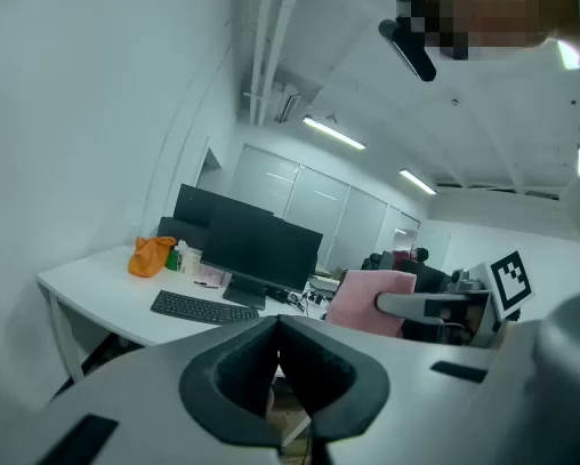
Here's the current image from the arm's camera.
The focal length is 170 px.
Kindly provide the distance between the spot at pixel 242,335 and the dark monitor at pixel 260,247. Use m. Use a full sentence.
From the spot at pixel 242,335 to the dark monitor at pixel 260,247 it is 0.74 metres.
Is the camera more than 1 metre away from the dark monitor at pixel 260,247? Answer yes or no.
no
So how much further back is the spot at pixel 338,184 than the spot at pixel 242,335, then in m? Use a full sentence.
From the viewpoint, the spot at pixel 338,184 is farther than the spot at pixel 242,335 by approximately 3.56 metres.
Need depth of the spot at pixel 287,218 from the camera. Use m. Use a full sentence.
The z-distance from the camera to the spot at pixel 287,218 is 3.47 metres.
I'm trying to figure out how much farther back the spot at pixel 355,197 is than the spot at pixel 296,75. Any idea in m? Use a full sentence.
From the viewpoint, the spot at pixel 355,197 is farther than the spot at pixel 296,75 by approximately 1.47 metres.
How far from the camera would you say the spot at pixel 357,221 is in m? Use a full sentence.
Relative to the camera, the spot at pixel 357,221 sits at a depth of 3.87 metres.
